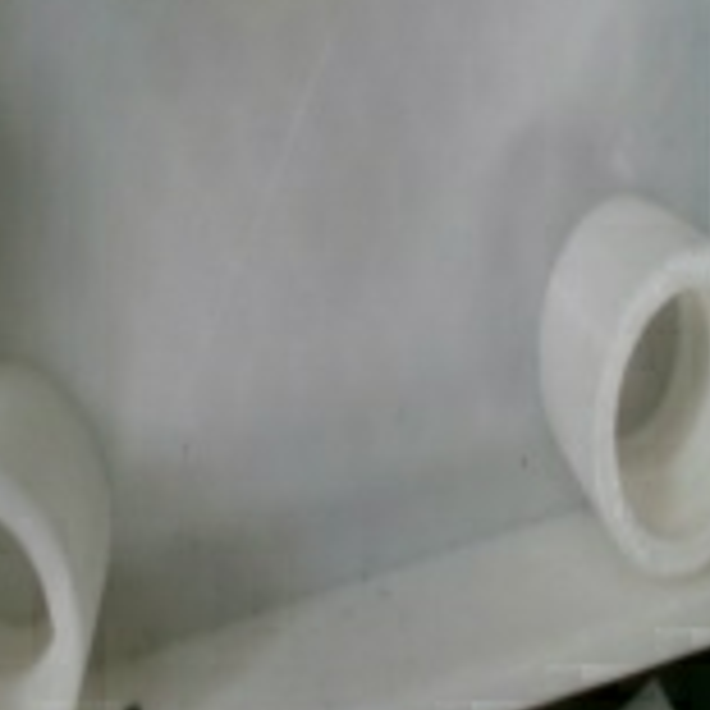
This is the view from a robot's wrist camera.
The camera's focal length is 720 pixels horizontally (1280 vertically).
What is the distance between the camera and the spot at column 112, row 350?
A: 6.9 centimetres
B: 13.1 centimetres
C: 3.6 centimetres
B
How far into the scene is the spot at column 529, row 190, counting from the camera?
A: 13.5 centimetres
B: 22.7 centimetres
A
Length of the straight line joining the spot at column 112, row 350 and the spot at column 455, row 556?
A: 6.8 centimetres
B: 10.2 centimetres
A
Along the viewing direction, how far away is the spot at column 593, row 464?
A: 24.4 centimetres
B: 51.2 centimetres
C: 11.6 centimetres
C
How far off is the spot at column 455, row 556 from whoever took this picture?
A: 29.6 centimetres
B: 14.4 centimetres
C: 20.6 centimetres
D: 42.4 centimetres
B
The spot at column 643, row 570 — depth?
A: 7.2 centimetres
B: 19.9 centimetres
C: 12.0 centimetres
C
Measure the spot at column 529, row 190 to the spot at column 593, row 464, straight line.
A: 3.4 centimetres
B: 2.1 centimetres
A
